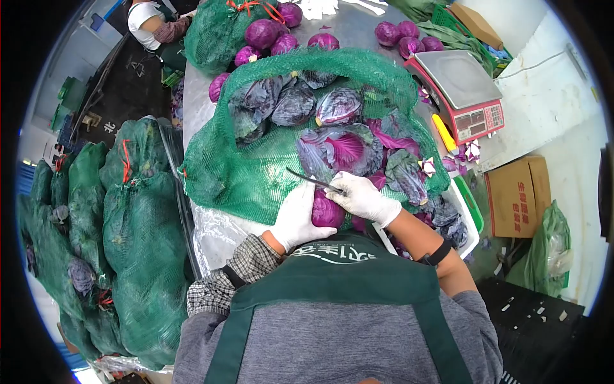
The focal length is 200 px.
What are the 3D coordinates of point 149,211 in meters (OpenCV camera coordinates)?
(-0.485, 0.053, 0.422)

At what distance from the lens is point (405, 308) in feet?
0.514

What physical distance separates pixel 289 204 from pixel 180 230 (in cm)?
41.1

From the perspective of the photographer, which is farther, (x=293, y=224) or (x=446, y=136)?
(x=446, y=136)

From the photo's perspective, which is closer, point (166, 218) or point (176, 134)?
point (166, 218)

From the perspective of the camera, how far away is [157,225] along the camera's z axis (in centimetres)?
44.0

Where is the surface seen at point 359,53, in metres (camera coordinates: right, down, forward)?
(0.109, -0.336, 0.374)

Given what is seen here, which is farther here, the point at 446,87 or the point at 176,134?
the point at 176,134

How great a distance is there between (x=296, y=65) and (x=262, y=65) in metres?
0.081

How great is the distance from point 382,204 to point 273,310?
0.843 feet

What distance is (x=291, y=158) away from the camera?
533 mm

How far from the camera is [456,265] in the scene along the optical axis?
9.77 inches

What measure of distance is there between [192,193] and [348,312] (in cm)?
48.2

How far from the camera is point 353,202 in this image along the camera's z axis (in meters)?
0.347

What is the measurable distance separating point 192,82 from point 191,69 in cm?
11.6

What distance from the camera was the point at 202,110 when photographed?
1.984ft

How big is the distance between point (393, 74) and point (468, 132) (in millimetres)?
292

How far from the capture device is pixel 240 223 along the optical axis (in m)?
0.513

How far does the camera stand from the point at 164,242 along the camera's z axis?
0.436m

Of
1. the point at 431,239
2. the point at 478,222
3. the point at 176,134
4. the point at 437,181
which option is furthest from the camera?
the point at 478,222

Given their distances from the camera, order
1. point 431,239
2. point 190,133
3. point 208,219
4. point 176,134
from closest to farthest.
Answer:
1. point 431,239
2. point 208,219
3. point 190,133
4. point 176,134

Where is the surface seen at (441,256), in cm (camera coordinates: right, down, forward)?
(22.3, 11.1, 28.0)

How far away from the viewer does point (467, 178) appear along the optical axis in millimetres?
1262
